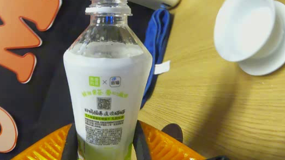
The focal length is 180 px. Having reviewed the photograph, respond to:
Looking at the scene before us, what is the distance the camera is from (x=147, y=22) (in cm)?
53.4

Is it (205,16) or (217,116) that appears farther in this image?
(205,16)

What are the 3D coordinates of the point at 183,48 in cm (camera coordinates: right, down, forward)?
(7.9, -6.5, 31.9)

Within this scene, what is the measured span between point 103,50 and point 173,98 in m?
0.227

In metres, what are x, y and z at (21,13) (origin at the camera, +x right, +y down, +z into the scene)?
(-0.358, -0.220, 0.393)

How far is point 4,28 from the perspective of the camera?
1.230 feet

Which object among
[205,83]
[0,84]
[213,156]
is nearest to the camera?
[213,156]

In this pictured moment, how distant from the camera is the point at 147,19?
53.5cm

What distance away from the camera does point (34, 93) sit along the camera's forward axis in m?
0.427

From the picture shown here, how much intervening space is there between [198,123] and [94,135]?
0.142m

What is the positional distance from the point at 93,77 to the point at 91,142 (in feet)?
0.187

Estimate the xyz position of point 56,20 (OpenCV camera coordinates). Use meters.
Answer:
(-0.251, -0.198, 0.440)

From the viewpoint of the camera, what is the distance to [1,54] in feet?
1.241

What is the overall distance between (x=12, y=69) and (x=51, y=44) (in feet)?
0.475

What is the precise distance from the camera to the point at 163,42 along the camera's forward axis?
1.331ft

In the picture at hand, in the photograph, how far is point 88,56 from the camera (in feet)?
0.270

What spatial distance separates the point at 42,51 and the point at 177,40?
36.4 cm

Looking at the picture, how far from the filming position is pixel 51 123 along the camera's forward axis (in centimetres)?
44.7

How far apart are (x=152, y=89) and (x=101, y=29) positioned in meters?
0.329

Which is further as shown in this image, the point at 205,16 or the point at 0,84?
the point at 0,84

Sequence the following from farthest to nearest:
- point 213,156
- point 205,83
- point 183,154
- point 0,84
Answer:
point 0,84 → point 205,83 → point 213,156 → point 183,154

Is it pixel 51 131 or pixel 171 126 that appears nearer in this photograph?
pixel 171 126

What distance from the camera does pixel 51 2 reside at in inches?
16.86
